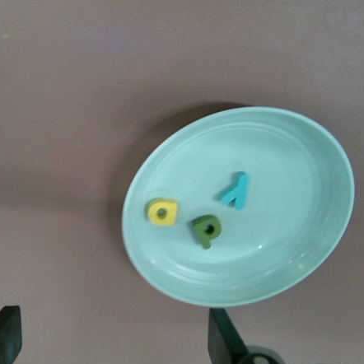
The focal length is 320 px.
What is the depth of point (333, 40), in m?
0.233
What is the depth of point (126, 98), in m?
0.248
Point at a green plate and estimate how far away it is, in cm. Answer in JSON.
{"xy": [286, 157], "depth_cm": 26.9}
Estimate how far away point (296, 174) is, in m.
0.276
